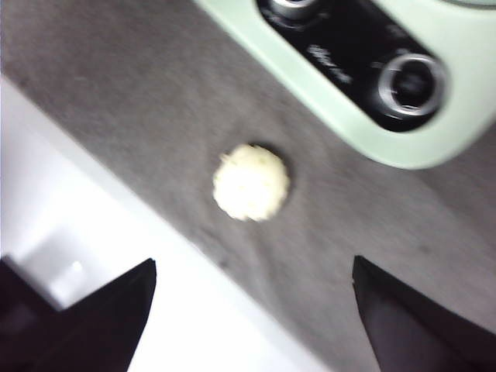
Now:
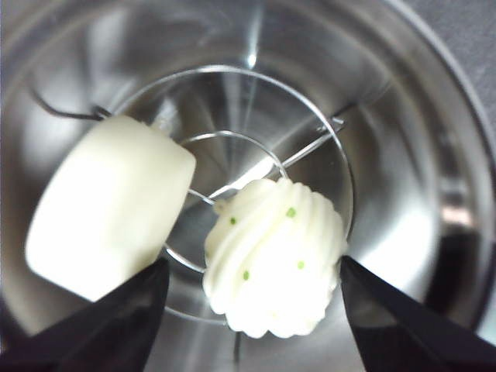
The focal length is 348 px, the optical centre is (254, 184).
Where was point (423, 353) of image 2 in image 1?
on the gripper
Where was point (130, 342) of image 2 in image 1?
on the gripper
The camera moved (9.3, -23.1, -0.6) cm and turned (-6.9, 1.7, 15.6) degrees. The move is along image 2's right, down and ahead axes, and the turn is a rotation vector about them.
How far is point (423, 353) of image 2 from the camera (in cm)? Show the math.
Match in image 1: it moves with the camera, so can't triangulate
Estimated depth ≈ 7.3 cm
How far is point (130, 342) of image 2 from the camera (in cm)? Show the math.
Match in image 1: it moves with the camera, so can't triangulate
Estimated depth ≈ 9.3 cm
